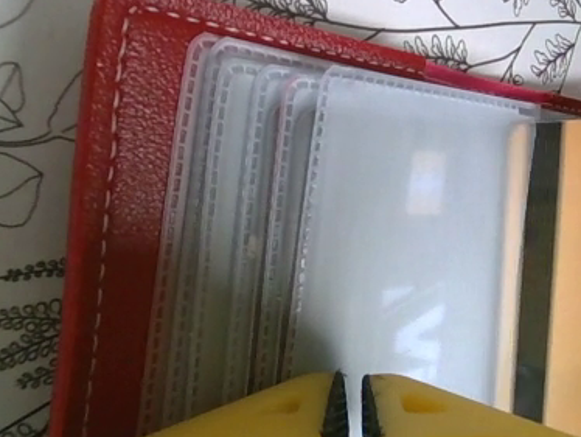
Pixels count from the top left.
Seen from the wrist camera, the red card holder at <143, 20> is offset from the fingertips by 1.0in left.
